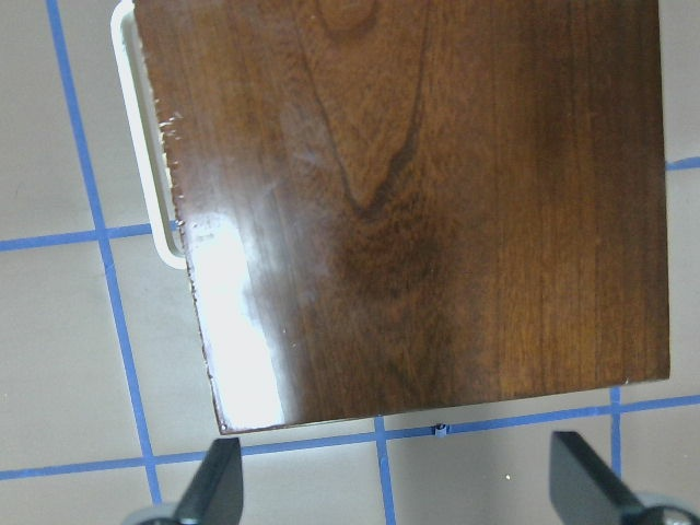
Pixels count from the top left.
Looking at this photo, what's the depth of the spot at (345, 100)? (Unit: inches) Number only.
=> 10.2
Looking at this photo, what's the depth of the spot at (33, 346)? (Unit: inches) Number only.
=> 19.8
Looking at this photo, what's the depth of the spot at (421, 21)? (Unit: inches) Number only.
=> 10.0
